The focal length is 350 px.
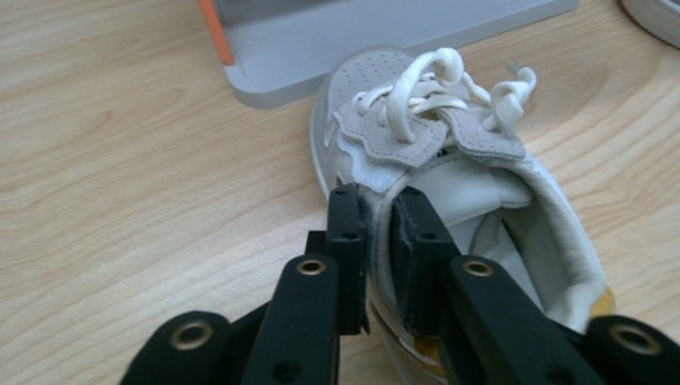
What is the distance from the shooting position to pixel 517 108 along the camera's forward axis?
8.1 cm

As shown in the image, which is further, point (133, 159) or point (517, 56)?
point (517, 56)

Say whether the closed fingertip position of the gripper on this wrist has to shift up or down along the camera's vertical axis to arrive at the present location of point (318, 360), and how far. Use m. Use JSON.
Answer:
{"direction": "down", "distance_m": 0.017}

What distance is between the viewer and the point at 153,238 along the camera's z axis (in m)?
0.17

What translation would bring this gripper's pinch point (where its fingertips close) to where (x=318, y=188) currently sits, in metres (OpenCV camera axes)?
(-0.020, -0.010, 0.061)

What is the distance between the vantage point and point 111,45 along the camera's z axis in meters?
0.23

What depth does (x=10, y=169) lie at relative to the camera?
0.19 meters

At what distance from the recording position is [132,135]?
19.6 cm

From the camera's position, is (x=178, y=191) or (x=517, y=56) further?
(x=517, y=56)

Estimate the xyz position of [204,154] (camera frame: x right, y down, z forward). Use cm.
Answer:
(-7.3, -2.1, 18.7)

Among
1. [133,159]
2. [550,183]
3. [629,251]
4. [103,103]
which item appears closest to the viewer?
[550,183]

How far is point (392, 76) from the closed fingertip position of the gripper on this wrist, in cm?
7.0

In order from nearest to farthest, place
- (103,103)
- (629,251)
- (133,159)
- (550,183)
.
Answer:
(550,183) < (629,251) < (133,159) < (103,103)

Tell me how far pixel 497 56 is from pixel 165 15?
0.23 meters

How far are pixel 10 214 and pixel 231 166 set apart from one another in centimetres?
11.2

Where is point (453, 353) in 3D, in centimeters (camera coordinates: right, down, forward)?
(2.2, 3.1, 6.8)

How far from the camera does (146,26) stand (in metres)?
0.24

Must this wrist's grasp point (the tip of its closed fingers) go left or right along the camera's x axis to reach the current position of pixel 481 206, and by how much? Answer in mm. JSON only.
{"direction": "right", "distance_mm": 27}

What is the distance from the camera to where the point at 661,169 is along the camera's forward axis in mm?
169

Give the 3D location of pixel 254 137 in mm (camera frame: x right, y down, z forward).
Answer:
(-47, -31, 191)

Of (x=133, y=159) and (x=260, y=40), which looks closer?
(x=133, y=159)

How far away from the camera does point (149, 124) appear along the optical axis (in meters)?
0.20

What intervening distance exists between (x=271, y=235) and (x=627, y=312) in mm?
153

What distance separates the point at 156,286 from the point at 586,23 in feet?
0.96

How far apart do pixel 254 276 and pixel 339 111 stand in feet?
0.27

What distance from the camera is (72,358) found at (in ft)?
0.46

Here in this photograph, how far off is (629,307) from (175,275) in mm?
192
